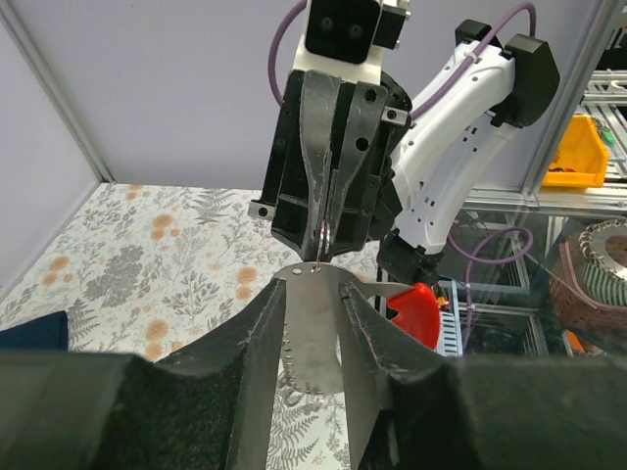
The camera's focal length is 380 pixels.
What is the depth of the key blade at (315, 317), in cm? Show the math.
Physical size ~ 5.6 cm
Opposite edges: (315, 263), (315, 393)
Size in pixels = 393 - 263 = 130 px
Distance from the camera = focal length * physical size / size in pixels = 380 * 5.6 / 130 = 16.4 cm
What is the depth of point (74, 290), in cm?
72.6
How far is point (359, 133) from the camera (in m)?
0.212
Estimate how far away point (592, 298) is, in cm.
63.5
